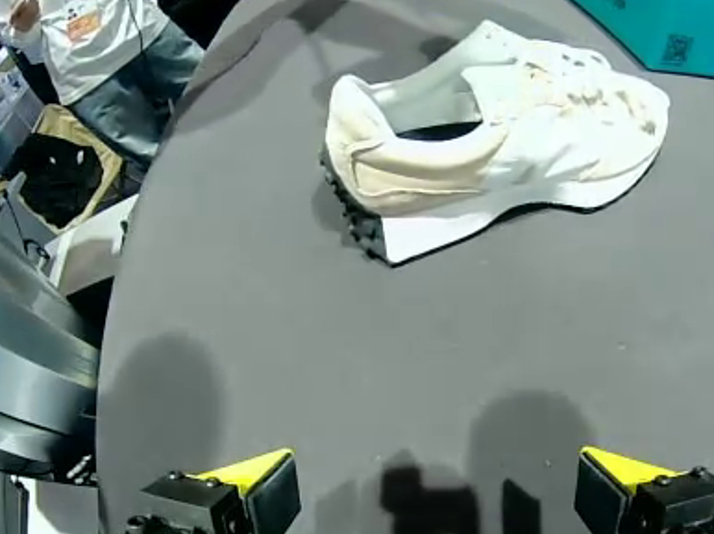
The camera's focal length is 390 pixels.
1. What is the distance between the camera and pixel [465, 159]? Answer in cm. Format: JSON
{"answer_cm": 20.9}
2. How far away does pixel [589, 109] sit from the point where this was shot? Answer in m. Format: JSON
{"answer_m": 0.211}
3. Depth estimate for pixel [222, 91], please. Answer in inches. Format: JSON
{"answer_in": 18.9}
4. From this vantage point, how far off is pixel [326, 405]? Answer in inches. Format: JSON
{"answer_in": 9.2}
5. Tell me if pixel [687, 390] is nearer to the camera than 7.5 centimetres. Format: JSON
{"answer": false}
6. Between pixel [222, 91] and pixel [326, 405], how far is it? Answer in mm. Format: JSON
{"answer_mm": 444}
